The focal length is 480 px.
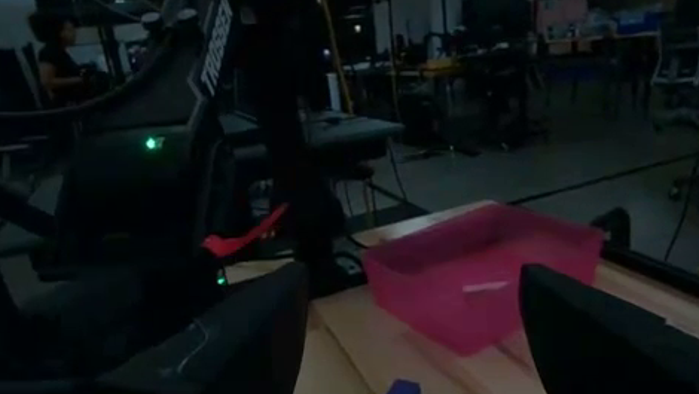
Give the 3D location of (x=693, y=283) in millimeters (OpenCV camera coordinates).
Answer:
(405, 101, 543)

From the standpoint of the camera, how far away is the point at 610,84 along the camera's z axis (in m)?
4.926

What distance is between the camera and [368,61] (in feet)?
17.041

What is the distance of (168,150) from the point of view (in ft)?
0.773

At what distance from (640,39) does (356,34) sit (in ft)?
9.613

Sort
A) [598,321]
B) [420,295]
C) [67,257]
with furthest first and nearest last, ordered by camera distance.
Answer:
[420,295] > [67,257] > [598,321]

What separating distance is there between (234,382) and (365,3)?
5.624 metres

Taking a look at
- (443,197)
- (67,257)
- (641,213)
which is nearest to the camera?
(67,257)

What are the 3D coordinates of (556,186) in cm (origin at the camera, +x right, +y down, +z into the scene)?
(148.1, -7.4, 336.9)

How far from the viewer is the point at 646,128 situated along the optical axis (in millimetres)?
4610

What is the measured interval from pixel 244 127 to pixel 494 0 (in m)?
4.480

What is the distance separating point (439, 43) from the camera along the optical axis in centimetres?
508.0

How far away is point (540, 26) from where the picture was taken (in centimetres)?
491.7

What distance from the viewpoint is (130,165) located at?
23.4 centimetres

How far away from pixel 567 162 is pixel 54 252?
13.605 feet

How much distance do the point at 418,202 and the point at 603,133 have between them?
2.531 meters

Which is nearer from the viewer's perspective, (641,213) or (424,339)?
(424,339)

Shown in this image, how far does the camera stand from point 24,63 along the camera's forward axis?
447.4 cm

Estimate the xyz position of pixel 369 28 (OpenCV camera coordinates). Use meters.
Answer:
(0.222, -1.820, 5.219)

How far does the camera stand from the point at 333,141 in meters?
0.979

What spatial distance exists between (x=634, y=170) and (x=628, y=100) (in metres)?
1.714

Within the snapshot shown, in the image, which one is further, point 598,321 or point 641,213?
point 641,213

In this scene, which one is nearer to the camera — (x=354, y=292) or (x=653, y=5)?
(x=354, y=292)
